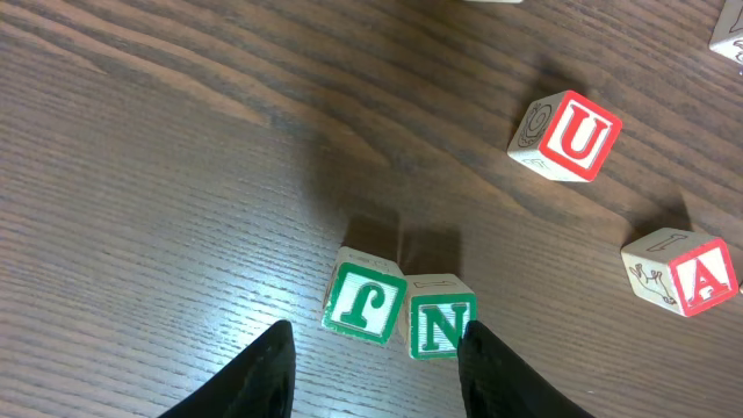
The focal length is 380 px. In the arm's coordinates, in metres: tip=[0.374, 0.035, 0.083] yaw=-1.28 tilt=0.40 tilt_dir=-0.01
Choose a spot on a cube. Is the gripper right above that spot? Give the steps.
Cube: at (367, 286)
Spot straight below the gripper: (353, 280)
Gap right in the picture ≈ 0.005 m
Gap up in the picture ≈ -0.003 m
Picture right, in the arm's axes = (cos(yaw), sin(yaw)) = (cos(-1.28), sin(-1.28)) = (0.287, -0.958)
Picture up, in the arm's axes = (-sin(yaw), cos(yaw)) = (0.958, 0.287)
Move = gap right · picture right + gap up · picture up = 0.005 · (0.287, -0.958) + (-0.003) · (0.958, 0.287) = (-0.001, -0.006) m
Target = tip + move = (0.374, 0.035) + (-0.001, -0.006) = (0.373, 0.029) m
Length of the move = √((-0.001)² + (-0.006)²) = 0.006 m
Lined up (within 0.02 m)? 0.006 < 0.02, so yes
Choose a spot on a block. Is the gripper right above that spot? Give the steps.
Block: at (569, 131)
Spot straight below the gripper: (353, 280)
Gap right in the picture ≈ 0.092 m
Gap up in the picture ≈ 0.062 m
Picture right, in the arm's axes = (cos(yaw), sin(yaw)) = (cos(-1.28), sin(-1.28)) = (0.287, -0.958)
Picture up, in the arm's axes = (-sin(yaw), cos(yaw)) = (0.958, 0.287)
Move = gap right · picture right + gap up · picture up = 0.092 · (0.287, -0.958) + 0.062 · (0.958, 0.287) = (0.086, -0.070) m
Target = tip + move = (0.374, 0.035) + (0.086, -0.070) = (0.460, -0.035) m
Length of the move = √(0.086² + (-0.070)²) = 0.111 m
Lined up (within 0.02 m)? 0.111 ≥ 0.02, so no
